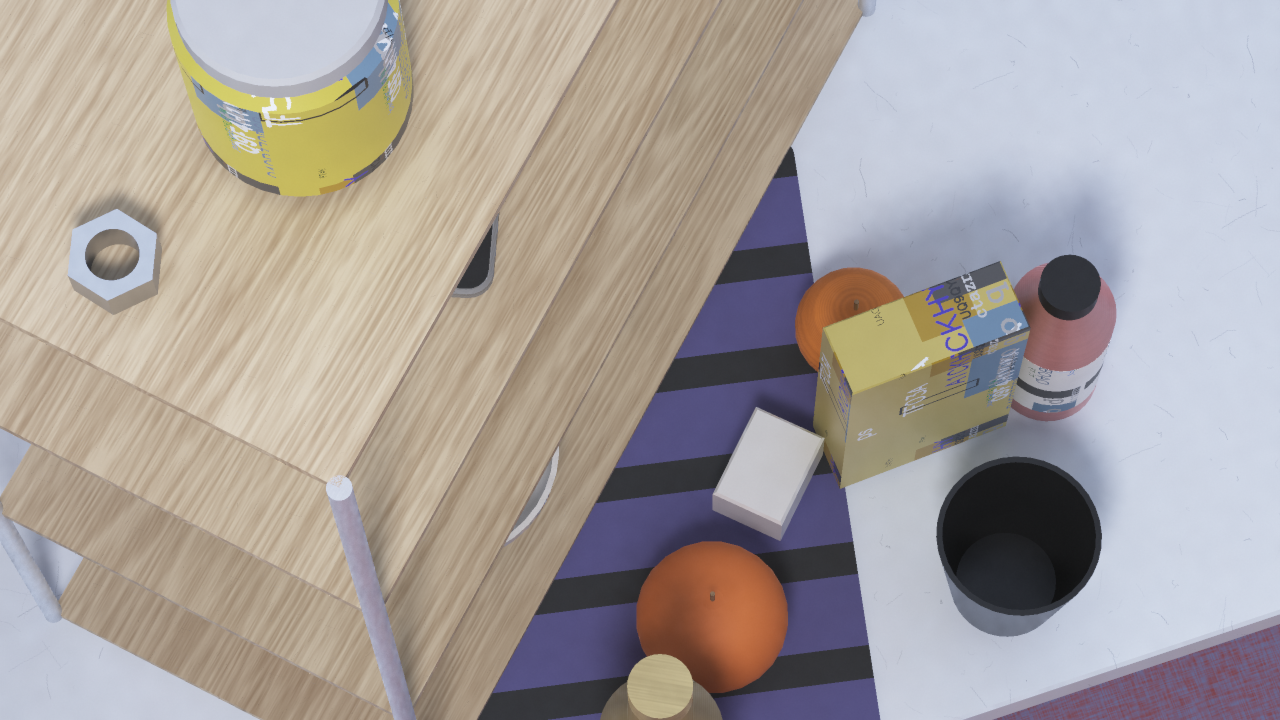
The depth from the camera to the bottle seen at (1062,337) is 1.99 meters.
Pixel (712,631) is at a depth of 1.99 meters.
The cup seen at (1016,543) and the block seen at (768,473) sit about 0.14 meters from each other.
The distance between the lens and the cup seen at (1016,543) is 2.07 meters.
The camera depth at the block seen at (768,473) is 2.05 meters.
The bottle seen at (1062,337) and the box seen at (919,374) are 0.09 meters apart.
